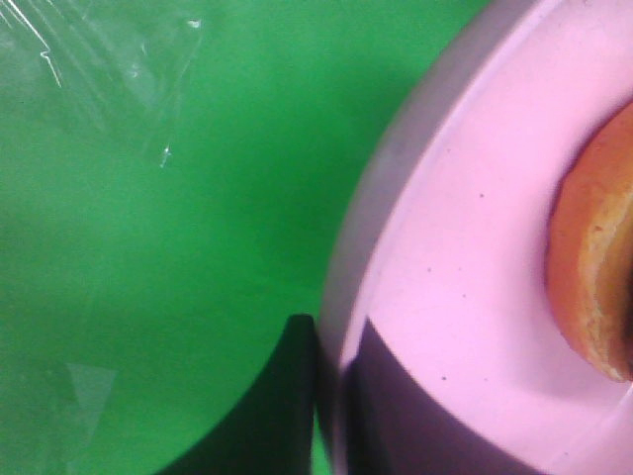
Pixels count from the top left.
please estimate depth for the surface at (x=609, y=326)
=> 0.133 m
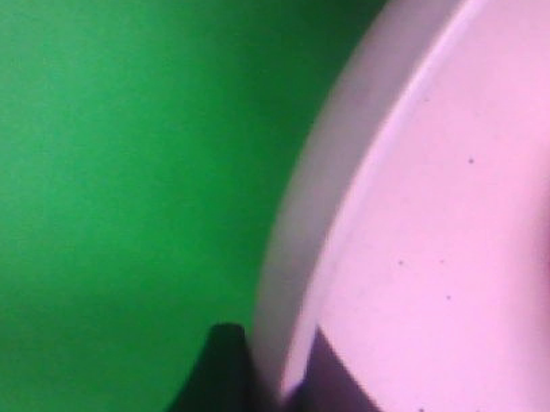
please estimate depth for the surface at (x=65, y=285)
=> 0.202 m
